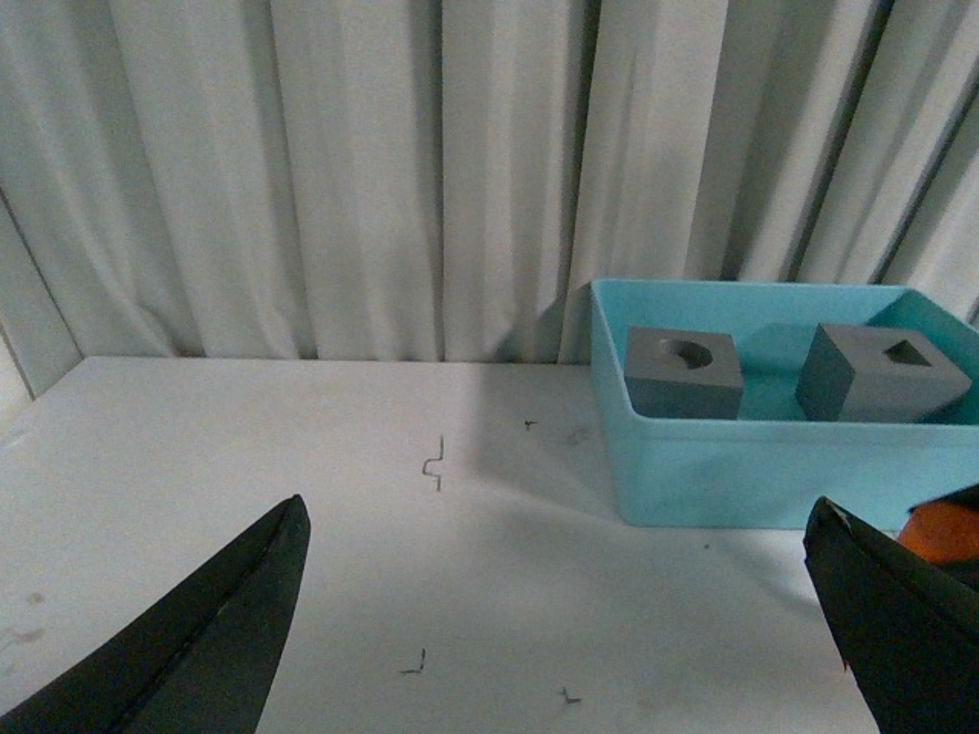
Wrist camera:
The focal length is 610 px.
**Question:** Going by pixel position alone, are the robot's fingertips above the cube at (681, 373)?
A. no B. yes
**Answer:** A

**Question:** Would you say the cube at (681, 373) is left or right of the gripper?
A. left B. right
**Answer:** B

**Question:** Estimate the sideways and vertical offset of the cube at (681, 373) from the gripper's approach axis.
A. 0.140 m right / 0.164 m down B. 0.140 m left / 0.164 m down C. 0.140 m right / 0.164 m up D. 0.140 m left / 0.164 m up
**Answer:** A

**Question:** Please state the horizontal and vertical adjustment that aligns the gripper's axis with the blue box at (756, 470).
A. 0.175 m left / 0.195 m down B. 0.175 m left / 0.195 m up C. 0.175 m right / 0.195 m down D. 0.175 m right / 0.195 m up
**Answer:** C

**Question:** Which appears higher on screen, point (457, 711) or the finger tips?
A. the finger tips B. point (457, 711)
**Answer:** A

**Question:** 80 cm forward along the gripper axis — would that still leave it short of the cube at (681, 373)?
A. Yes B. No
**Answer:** B

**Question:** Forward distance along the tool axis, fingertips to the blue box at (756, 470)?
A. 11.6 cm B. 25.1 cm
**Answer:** B

